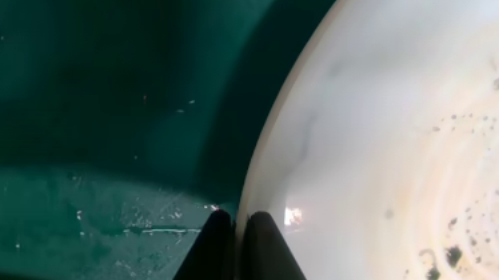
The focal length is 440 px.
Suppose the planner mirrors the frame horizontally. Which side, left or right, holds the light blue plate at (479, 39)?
left

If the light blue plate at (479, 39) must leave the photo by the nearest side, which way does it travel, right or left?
right

